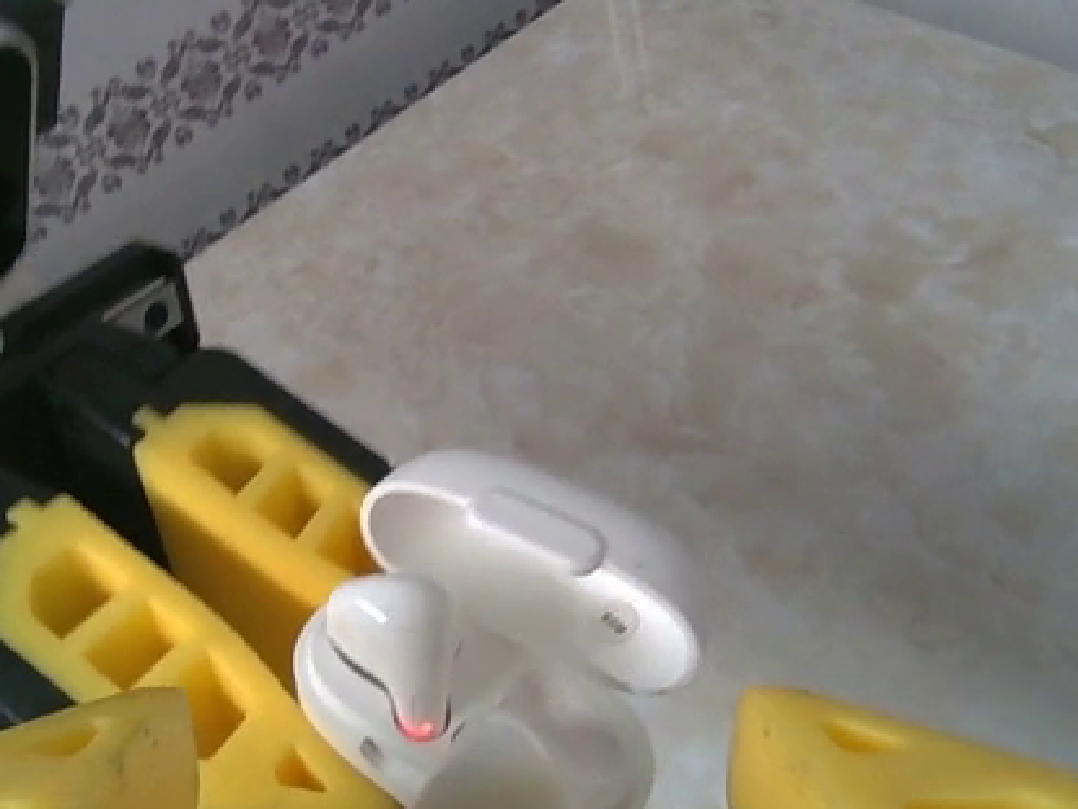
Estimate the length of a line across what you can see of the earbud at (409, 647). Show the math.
Real span ≈ 1.7 cm
Edges: (355, 581), (449, 695)
Apparent span = √((449 − 355)² + (695 − 581)²) = 148 px
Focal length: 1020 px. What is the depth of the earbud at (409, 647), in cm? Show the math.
Distance from the camera = focal length × real span / apparent span = 1020 × 1.7 / 148 = 11.7 cm
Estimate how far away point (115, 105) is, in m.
0.671
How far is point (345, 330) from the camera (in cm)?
60.7
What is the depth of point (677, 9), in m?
0.738
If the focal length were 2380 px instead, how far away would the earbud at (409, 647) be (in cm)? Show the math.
Distance from the camera = focal length × real span / apparent span = 2380 × 1.7 / 148 = 27.3 cm
